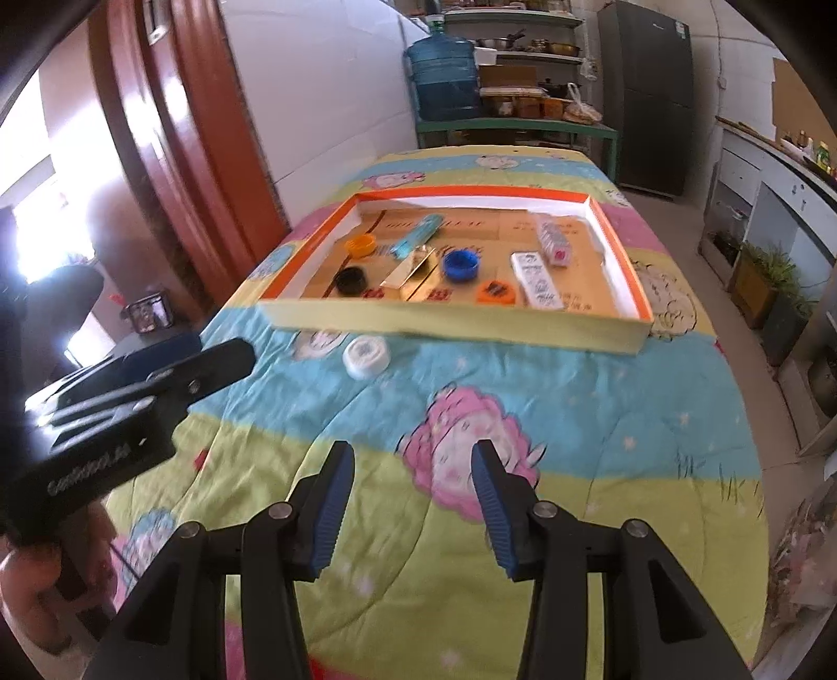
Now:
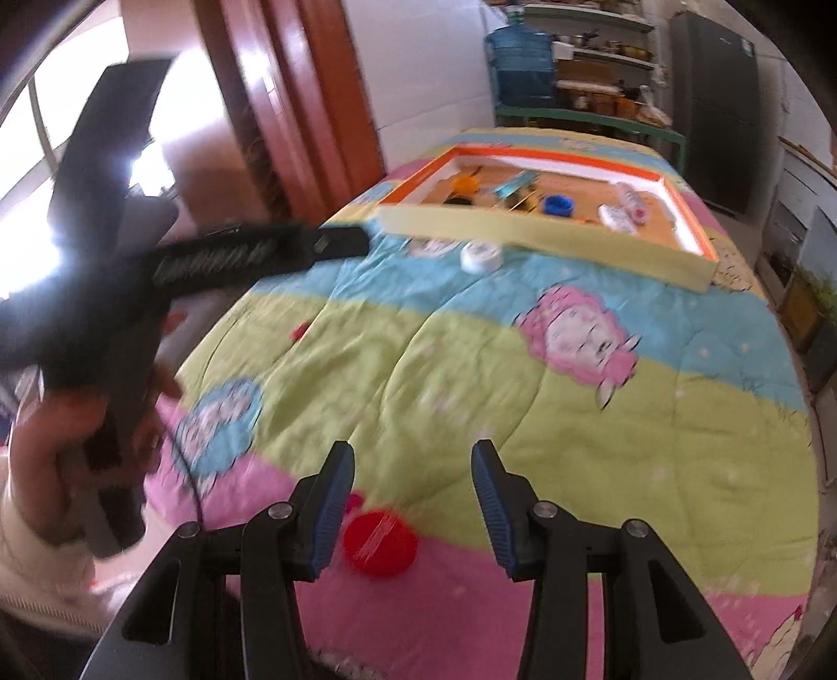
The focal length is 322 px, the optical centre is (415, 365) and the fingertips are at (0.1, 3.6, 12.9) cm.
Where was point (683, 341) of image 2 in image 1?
[604, 434]
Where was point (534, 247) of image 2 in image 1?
[428, 332]
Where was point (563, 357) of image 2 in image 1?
[450, 488]
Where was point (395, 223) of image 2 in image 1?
[280, 318]
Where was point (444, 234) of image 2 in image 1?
[330, 326]
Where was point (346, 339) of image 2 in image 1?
[238, 472]
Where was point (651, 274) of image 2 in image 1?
[570, 346]
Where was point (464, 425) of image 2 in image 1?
[347, 574]
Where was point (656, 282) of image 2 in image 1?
[576, 354]
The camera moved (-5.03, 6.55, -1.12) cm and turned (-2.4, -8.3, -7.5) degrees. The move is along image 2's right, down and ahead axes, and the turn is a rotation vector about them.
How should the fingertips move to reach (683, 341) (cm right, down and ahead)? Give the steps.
Same point in image 1: (604, 434)
Lens distortion: too large to triangulate
Estimated depth ≈ 15.5 cm
Right of the camera ≈ 17.5 cm
Down from the camera ≈ -1.6 cm
Offset = (right, down, depth) - fingertips = (17.5, -1.6, 15.5) - (0.1, 3.6, 12.9) = (17.4, -5.2, 2.6) cm
Between the fingers? no
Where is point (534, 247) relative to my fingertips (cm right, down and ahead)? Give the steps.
Same point in image 1: (428, 332)
Lens distortion: too large to triangulate
Estimated depth ≈ 23.0 cm
Right of the camera ≈ 9.4 cm
Down from the camera ≈ -9.4 cm
Offset = (right, down, depth) - fingertips = (9.4, -9.4, 23.0) - (0.1, 3.6, 12.9) = (9.3, -13.0, 10.1) cm
Between the fingers? no
